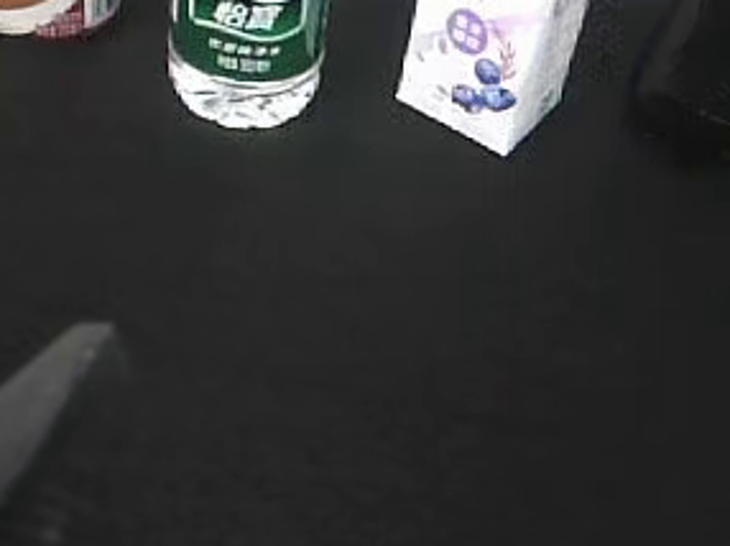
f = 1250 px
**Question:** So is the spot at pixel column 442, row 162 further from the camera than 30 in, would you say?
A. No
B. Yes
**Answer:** A

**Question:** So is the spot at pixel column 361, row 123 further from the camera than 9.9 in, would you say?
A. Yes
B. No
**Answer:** A

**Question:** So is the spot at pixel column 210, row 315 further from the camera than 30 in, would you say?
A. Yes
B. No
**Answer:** B

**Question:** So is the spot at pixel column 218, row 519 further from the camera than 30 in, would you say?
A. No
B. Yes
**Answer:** A

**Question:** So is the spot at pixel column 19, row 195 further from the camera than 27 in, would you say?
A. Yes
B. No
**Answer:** B

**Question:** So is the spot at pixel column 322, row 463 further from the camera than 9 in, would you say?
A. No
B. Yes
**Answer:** B

